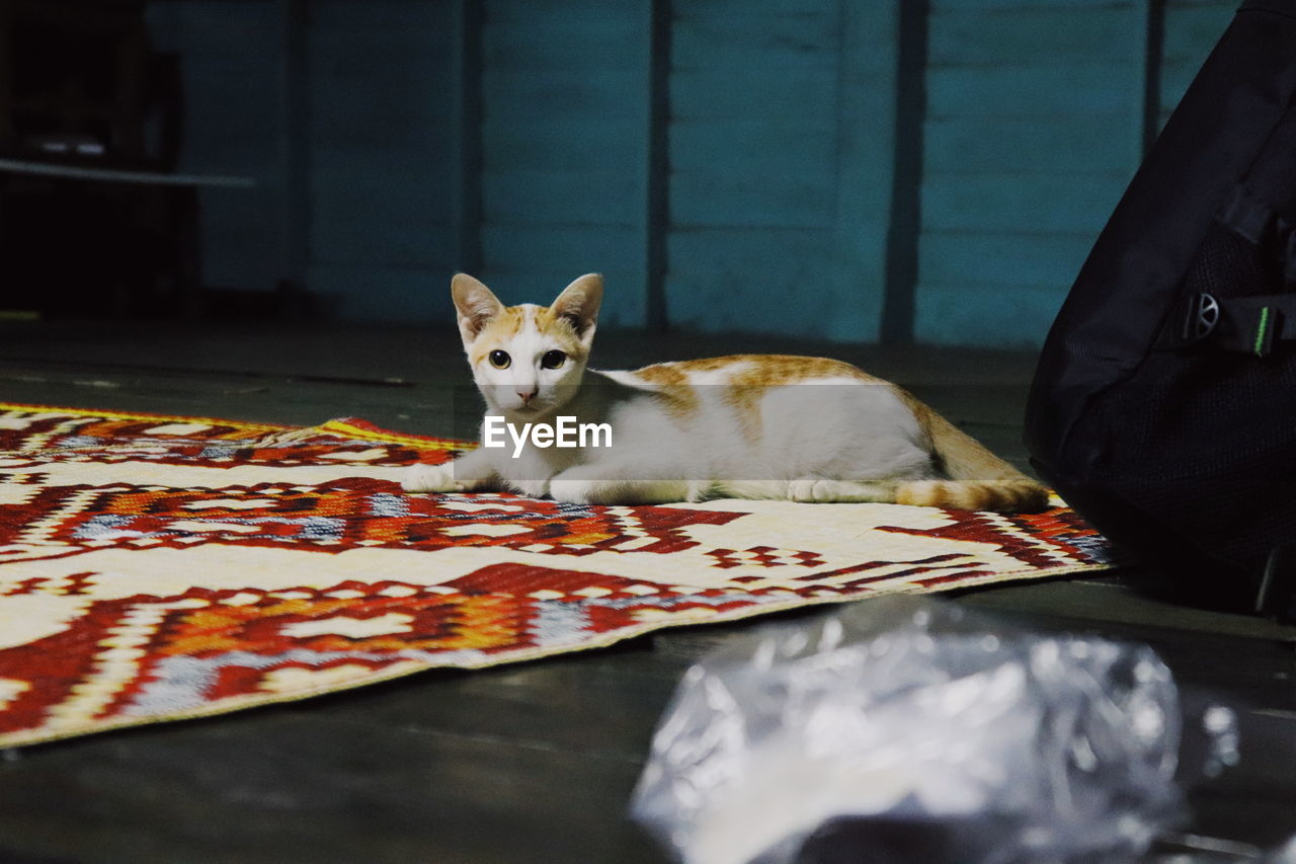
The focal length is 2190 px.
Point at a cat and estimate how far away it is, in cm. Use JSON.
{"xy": [703, 424], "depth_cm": 146.0}
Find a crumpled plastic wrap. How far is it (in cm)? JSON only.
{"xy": [915, 744], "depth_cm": 84.4}
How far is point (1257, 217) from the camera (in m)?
1.132
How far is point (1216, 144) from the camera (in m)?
1.159
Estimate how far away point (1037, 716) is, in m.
0.854
